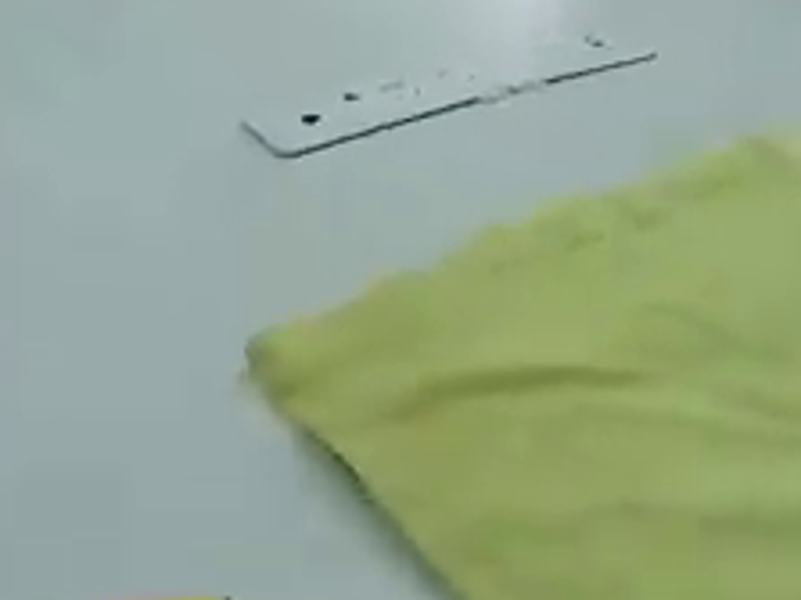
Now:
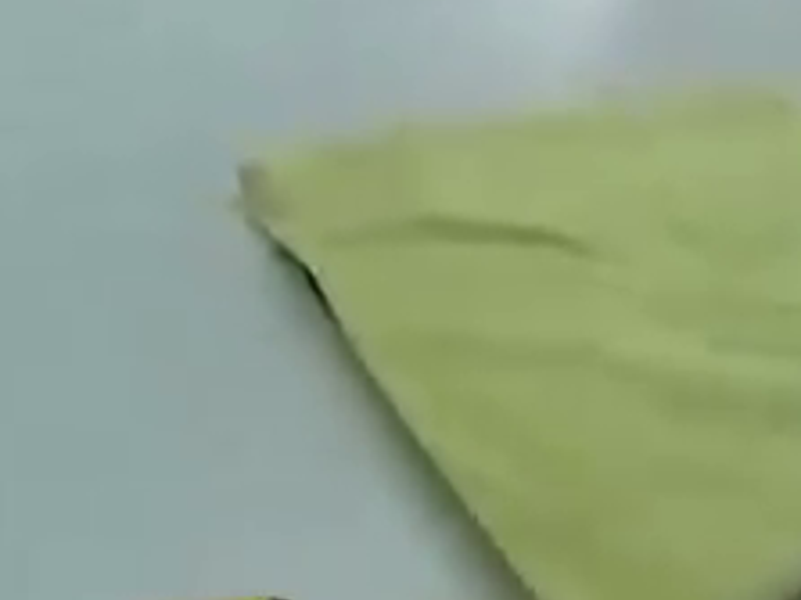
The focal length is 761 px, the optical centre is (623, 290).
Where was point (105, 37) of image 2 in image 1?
[55, 316]
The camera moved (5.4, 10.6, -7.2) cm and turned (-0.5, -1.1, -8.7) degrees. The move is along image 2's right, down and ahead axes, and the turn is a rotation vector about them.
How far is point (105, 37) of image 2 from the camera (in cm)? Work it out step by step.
Match in image 1: (55, 316)
Lens distortion: too large to triangulate
Depth ≈ 31.0 cm
